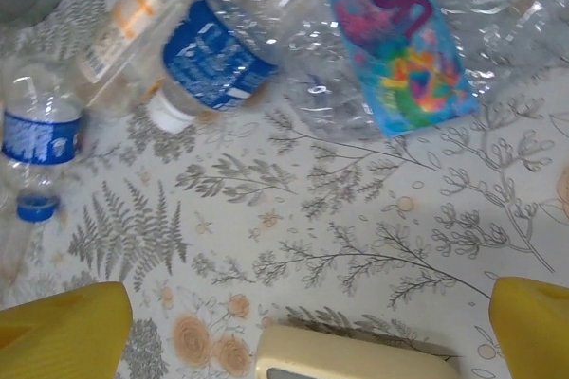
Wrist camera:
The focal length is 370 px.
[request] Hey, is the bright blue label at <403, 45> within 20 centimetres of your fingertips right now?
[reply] yes
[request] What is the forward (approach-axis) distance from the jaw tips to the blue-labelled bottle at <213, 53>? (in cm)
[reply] 15 centimetres
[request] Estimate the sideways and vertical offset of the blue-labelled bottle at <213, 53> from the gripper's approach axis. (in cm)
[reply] 5 centimetres left, 4 centimetres up
